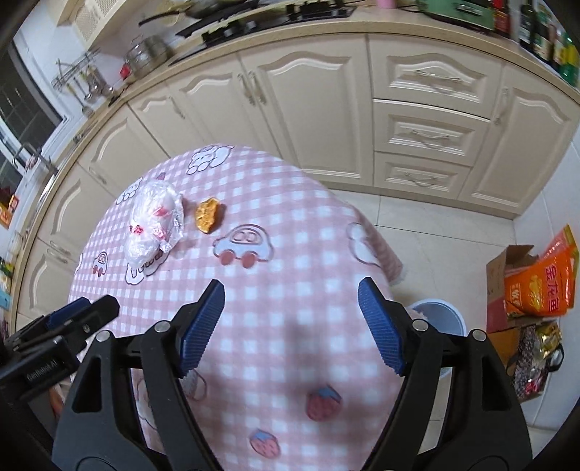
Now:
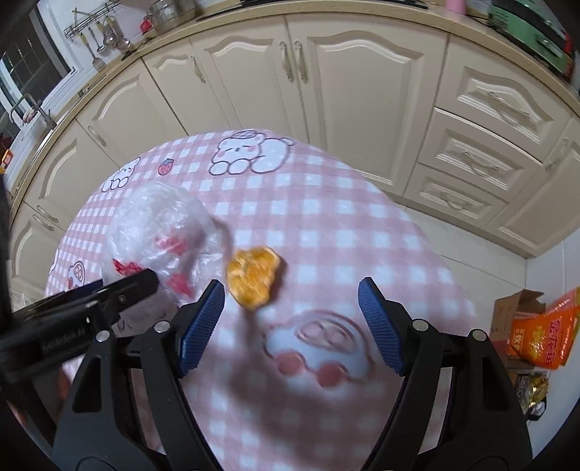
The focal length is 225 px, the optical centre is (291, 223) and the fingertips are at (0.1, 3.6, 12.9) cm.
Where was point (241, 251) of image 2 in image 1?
[202, 203]
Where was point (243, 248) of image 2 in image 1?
[203, 202]
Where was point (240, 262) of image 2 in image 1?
[202, 210]
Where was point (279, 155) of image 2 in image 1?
[224, 155]
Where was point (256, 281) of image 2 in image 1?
[209, 217]
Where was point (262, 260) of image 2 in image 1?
[212, 205]
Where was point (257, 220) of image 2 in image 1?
[212, 191]
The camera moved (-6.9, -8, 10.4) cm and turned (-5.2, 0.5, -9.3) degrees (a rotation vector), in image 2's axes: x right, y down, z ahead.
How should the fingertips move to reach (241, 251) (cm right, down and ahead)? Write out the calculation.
Same point in image 1: (202, 203)
Lens distortion: small
Without the rotation = (202, 203) rotated by (5.2, -0.5, 9.3) degrees = (205, 168)
Disparity in y = 168 - 251 = -83 px
Pixels from centre = 168 - 223 = -55 px
Depth = (focal length * move down - pixels from centre * move ahead) / disparity = (225 * (-8) - (-55) * 10.4) / (-83) = (-1800 - (-572)) / (-83) = -1228 / (-83) = 14.8 cm
Right of the camera = (x - centre x) * depth / focal length = (241 - 291) * 14.8 / 225 = -3.3 cm
Down from the camera = (y - centre y) * depth / focal length = (251 - 223) * 14.8 / 225 = 1.8 cm
Offset = (right, down, depth) - fingertips = (-3.3, 1.8, 14.8) - (0.1, 3.6, 12.9) = (-3.4, -1.8, 1.9) cm
Between the fingers? no
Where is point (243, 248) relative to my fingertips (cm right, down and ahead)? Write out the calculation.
Same point in image 1: (203, 202)
Lens distortion: small
Without the rotation = (203, 202) rotated by (5.2, -0.5, 9.3) degrees = (206, 167)
Disparity in y = 167 - 248 = -81 px
Pixels from centre = 167 - 223 = -56 px
Depth = (focal length * move down - pixels from centre * move ahead) / disparity = (225 * (-8) - (-56) * 10.4) / (-81) = (-1800 - (-582.4)) / (-81) = -1217.6 / (-81) = 15.0 cm
Right of the camera = (x - centre x) * depth / focal length = (243 - 291) * 15.0 / 225 = -3.2 cm
Down from the camera = (y - centre y) * depth / focal length = (248 - 223) * 15.0 / 225 = 1.7 cm
Offset = (right, down, depth) - fingertips = (-3.2, 1.7, 15.0) - (0.1, 3.6, 12.9) = (-3.3, -1.9, 2.1) cm
Between the fingers? no
